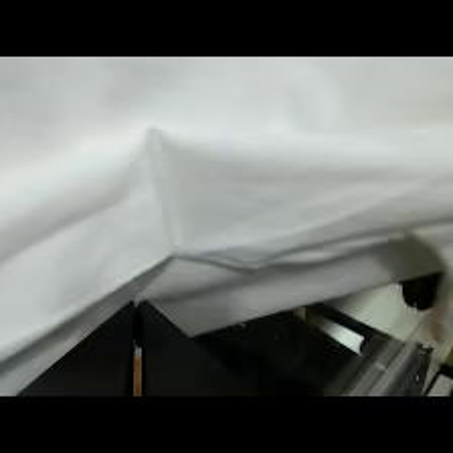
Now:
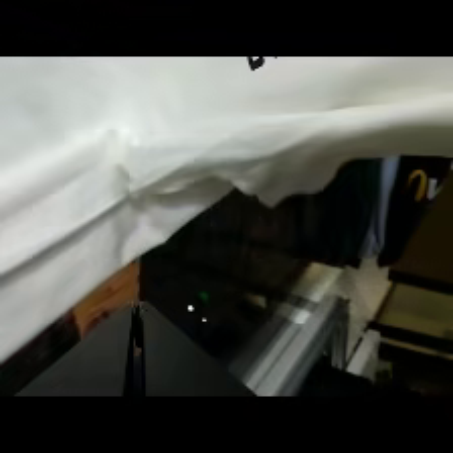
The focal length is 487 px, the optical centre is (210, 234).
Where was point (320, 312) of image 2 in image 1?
[395, 368]
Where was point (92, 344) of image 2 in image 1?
on the gripper
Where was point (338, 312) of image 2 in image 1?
[417, 365]
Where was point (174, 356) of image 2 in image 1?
on the gripper
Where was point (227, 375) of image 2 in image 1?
on the gripper
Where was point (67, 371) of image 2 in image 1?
on the gripper
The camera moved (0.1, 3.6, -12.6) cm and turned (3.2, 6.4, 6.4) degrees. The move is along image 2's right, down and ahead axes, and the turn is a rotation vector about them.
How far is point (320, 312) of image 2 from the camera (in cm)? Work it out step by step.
Same point in image 1: (395, 368)
Lens distortion: small
Without the rotation = (395, 368) rotated by (-3.2, -6.4, -6.4) degrees = (352, 374)
Disparity in y = 374 - 312 = 62 px
Pixels from centre = 374 - 234 = 140 px
Depth = (focal length × move down - pixels from centre × move ahead) / disparity = (487 × 3.6 - 140 × (-12.6)) / 62 = (1753.2 - (-1764)) / 62 = 3517.2 / 62 = 56.7 cm
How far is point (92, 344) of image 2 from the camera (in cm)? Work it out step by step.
Same point in image 1: it moves with the camera, so can't triangulate
Depth ≈ 12.3 cm
